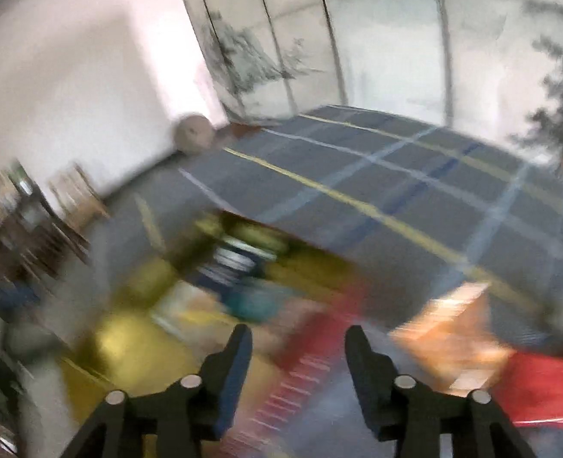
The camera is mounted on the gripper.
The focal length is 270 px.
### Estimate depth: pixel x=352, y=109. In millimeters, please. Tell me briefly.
About 633 millimeters from the camera.

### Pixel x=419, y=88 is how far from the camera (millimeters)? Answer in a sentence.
It's 838 millimeters away.

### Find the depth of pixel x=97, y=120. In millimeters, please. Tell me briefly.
Close to 2135 millimeters.

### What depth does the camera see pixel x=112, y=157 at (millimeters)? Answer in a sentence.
Its depth is about 2425 millimeters.

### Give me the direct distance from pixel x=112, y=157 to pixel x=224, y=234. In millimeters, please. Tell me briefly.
Somewhere around 2916 millimeters.

